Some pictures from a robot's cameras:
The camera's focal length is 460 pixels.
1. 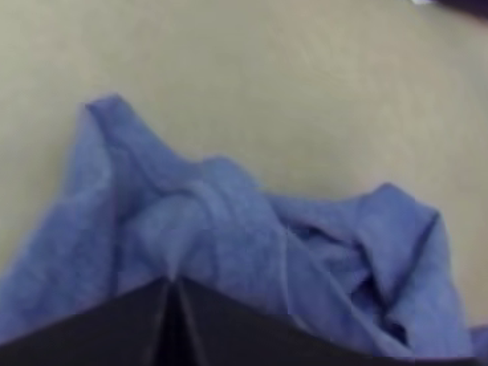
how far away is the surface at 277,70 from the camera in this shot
The surface at 277,70 sits about 11.3 inches away.
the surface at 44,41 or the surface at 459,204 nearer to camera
I'd say the surface at 44,41.
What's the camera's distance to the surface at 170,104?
Maybe 9.6 inches.
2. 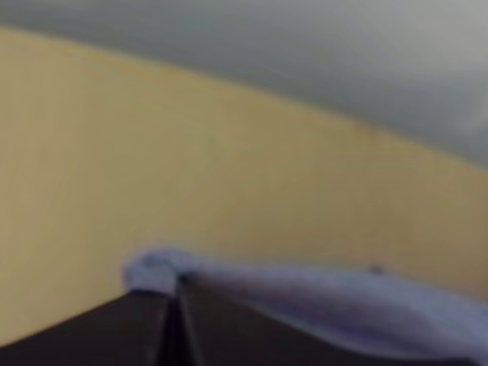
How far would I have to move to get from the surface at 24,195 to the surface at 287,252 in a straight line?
I get 10.5 inches.
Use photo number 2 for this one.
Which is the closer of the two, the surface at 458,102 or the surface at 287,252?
The surface at 287,252 is closer to the camera.
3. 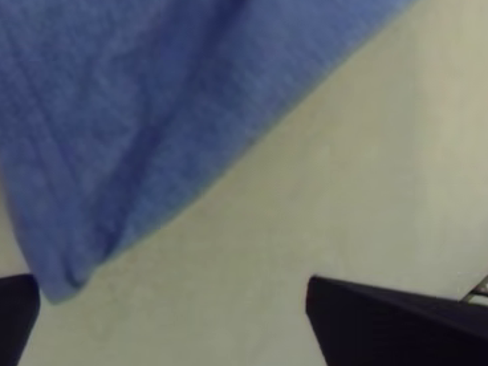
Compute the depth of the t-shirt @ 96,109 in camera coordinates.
I'd estimate 5.6 inches.
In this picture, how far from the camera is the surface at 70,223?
6.1 inches.
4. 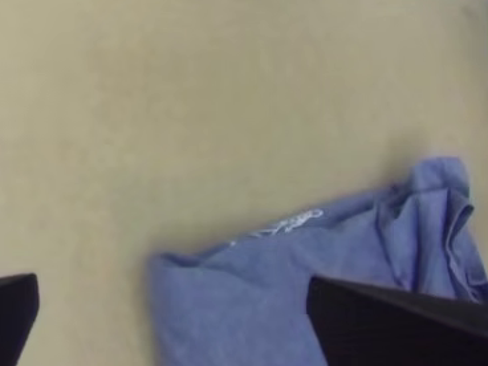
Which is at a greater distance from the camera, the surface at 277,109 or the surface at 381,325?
That would be the surface at 277,109.
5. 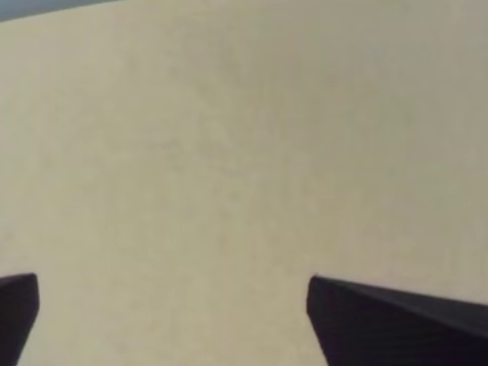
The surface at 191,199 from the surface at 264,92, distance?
I get 4.6 inches.
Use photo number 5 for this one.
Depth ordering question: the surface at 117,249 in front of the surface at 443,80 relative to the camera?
yes
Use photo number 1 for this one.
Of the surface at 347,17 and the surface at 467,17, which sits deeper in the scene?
The surface at 467,17.
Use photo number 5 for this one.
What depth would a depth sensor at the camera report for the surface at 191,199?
It's 14.2 inches away.
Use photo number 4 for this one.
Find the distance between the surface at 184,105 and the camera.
The camera is 13.6 inches from the surface at 184,105.
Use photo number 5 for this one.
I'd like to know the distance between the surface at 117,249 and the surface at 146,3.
Roughly 8.8 inches.
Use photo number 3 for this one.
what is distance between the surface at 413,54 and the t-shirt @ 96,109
Roughly 6.3 inches in a straight line.
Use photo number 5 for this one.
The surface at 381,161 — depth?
The depth is 16.1 inches.
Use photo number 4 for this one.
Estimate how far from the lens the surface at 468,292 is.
The depth is 14.1 inches.
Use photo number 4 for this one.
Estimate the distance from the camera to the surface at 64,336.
Around 10.8 inches.
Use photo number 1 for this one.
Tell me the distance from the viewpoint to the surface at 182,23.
10.6 inches.
